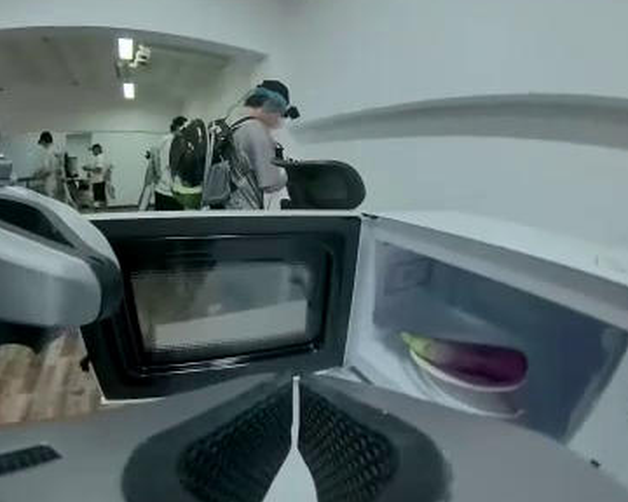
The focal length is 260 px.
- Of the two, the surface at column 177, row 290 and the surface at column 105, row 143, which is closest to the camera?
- the surface at column 177, row 290
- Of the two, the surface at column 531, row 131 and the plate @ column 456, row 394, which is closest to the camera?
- the plate @ column 456, row 394
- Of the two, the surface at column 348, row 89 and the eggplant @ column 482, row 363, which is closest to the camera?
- the eggplant @ column 482, row 363
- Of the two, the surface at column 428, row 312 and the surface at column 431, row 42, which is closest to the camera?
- the surface at column 428, row 312
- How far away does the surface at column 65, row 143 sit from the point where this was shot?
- about 293.3 centimeters
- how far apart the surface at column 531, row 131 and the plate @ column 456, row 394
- about 121.6 centimeters
